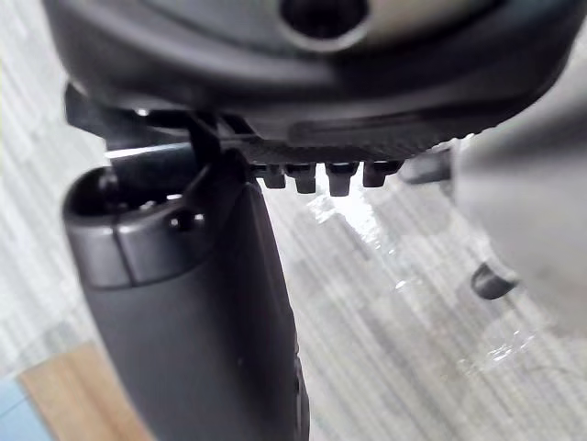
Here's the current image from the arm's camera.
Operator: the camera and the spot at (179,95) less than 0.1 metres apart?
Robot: Yes.
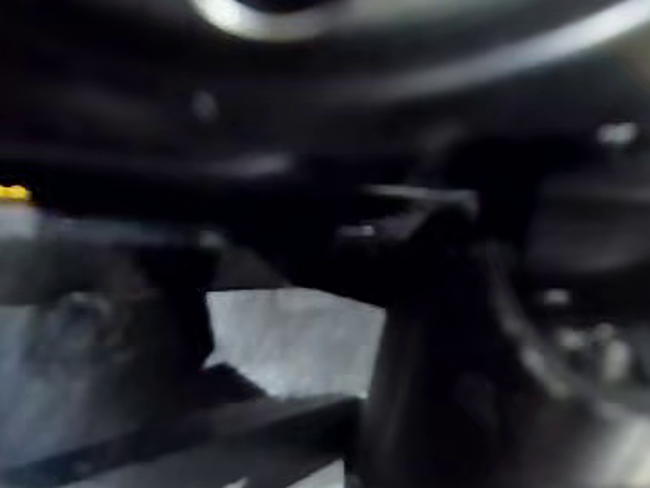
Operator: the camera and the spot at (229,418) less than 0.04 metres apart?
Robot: No.
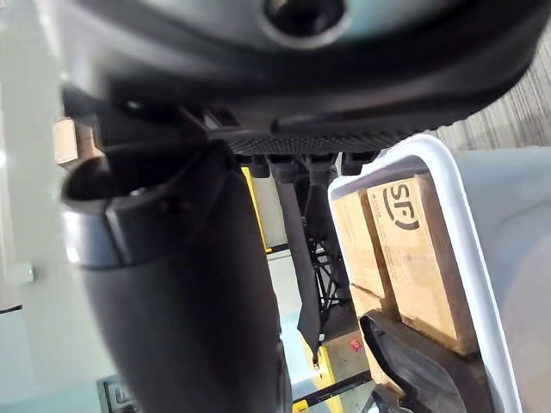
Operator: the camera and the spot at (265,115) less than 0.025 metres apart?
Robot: No.
